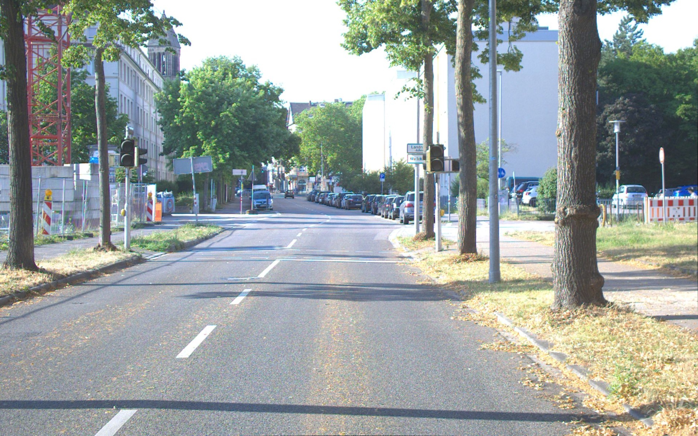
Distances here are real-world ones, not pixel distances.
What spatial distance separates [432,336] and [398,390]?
3.91m

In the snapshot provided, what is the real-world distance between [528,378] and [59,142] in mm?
50670

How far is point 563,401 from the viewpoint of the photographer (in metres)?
9.53

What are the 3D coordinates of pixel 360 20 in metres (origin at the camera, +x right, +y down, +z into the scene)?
(0.45, -6.30, 40.97)

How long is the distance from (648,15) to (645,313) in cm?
1248

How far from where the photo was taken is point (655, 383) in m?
9.89

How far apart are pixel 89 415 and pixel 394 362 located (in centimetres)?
371

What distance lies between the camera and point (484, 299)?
18325mm

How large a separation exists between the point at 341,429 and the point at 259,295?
11.0 metres

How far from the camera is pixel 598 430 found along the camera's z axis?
329 inches

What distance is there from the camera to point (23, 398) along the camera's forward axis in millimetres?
9606

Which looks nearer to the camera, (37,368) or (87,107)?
(37,368)

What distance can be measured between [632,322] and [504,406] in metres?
4.83

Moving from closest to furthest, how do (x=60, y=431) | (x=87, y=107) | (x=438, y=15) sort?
(x=60, y=431) → (x=438, y=15) → (x=87, y=107)

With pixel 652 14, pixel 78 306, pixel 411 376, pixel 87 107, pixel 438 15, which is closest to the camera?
pixel 411 376

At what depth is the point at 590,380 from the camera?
10.4 m

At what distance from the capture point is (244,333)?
45.6 ft

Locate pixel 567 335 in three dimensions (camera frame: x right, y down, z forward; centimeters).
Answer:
(233, 127, 1312)

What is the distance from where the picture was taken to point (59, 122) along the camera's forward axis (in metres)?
68.9

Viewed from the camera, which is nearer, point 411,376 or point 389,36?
point 411,376

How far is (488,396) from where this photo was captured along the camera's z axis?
9.79 meters

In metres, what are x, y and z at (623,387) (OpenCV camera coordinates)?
(2.06, 1.28, 9.25)

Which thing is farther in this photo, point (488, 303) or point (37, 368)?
point (488, 303)
